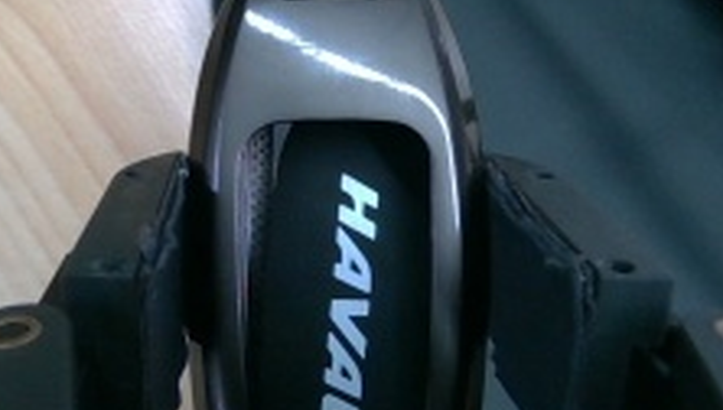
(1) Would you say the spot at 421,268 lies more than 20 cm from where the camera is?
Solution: no
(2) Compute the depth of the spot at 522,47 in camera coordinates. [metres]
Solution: 0.235
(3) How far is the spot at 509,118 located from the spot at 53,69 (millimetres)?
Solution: 149
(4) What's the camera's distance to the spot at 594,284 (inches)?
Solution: 2.9
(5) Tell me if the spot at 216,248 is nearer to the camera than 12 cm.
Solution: yes
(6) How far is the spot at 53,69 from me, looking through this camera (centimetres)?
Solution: 22.2
